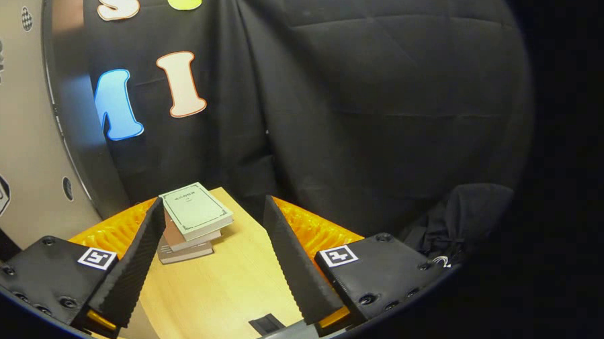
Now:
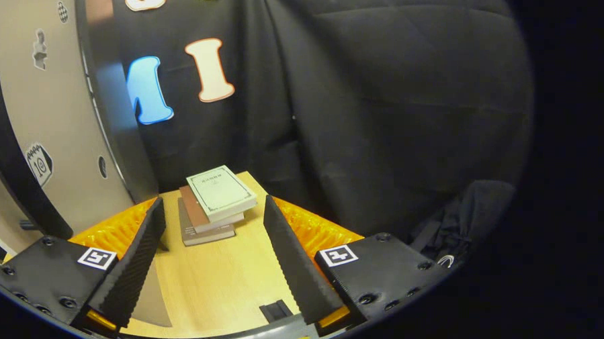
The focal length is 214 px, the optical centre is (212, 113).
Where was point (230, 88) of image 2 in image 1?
[202, 103]
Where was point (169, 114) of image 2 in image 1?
[139, 130]
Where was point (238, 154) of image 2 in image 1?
[211, 171]
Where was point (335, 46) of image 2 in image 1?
[310, 59]
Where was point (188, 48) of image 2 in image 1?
[159, 61]
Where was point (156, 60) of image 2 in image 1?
[126, 74]
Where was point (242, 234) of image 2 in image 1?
[221, 251]
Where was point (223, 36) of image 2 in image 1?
[196, 49]
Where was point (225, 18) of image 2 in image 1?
[198, 30]
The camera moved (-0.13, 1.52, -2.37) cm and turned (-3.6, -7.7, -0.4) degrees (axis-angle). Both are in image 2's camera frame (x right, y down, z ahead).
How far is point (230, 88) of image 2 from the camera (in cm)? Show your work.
In image 1: (202, 103)
Lens distortion: small
With the camera's turn undone = (202, 103) rotated by (3.6, 7.7, 0.4) degrees = (231, 89)
Shift in x = 231 − 230 = 1 px, too small to triangulate
Depth by eye ≈ 95.0 cm
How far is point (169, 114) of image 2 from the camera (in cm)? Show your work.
In image 1: (139, 130)
Lens distortion: small
With the camera's turn undone = (139, 130) rotated by (3.6, 7.7, 0.4) degrees = (170, 116)
Shift in y = 116 − 114 = 2 px, too small to triangulate
Depth by eye ≈ 88.6 cm
